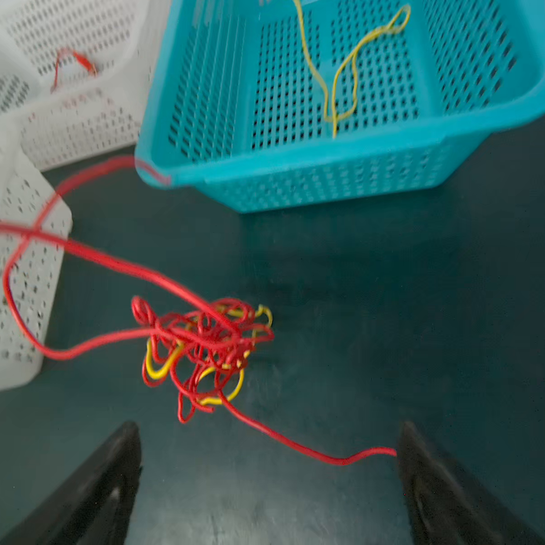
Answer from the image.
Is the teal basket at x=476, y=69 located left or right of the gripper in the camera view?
right

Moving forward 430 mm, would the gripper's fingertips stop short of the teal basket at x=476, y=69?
no

